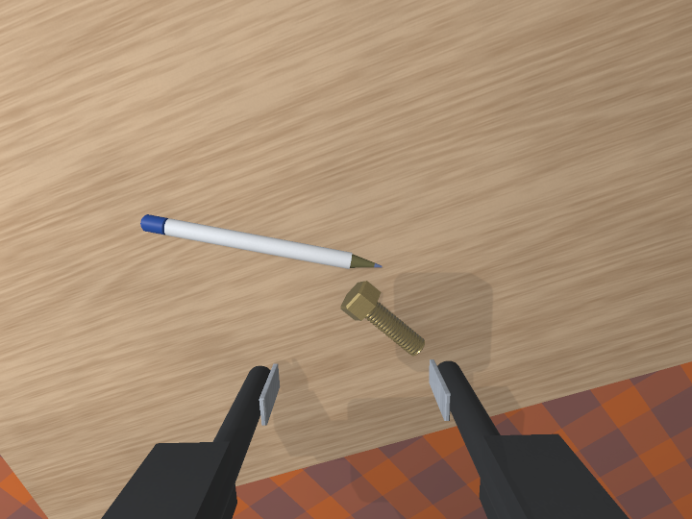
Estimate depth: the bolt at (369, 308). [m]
Looks like 0.145 m.
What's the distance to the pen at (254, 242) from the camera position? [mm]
147 mm.
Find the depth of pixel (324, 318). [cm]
Roughly 16.4 cm from the viewpoint.
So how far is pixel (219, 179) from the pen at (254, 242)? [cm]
3.1 cm or so.
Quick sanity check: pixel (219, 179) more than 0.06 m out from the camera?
yes
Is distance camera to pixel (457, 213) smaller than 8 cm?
no
